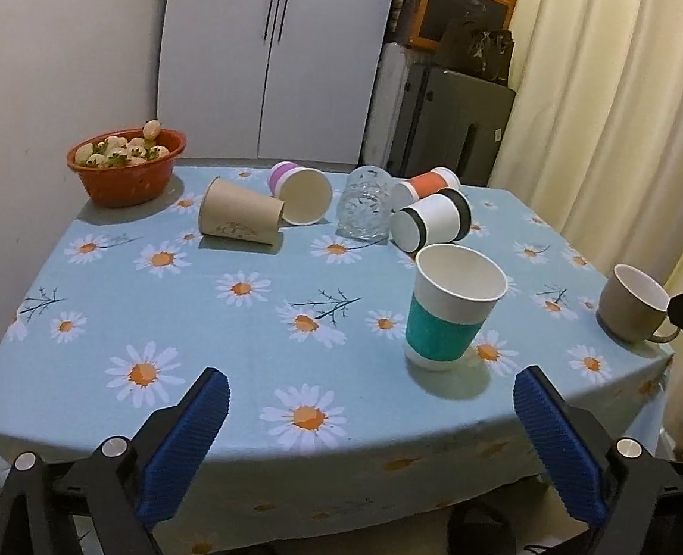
Q: Which is closer: the surface at (592, 329), the surface at (243, 21)?
A: The surface at (592, 329) sits closer.
Q: distance from camera to the surface at (360, 246)? Measure in m.
A: The camera is 0.452 meters from the surface at (360, 246).
Q: depth of the surface at (590, 204)
Measure in m.
A: It's 0.960 meters away.
Q: Okay, how far behind the surface at (581, 442) does the surface at (270, 83) sit? Measure in m.
A: Something like 1.415 meters.
Q: Roughly how far is the surface at (590, 204) from the surface at (243, 21) in the actual scene? Measure in m.
A: Estimated: 1.545 meters.
Q: Tell me the distance from the viewpoint to the surface at (441, 433). Measure in m.
A: 0.255 meters.
Q: Please give distance of the surface at (581, 442) from the surface at (360, 246). Measure in m.
A: Looks like 0.395 meters.
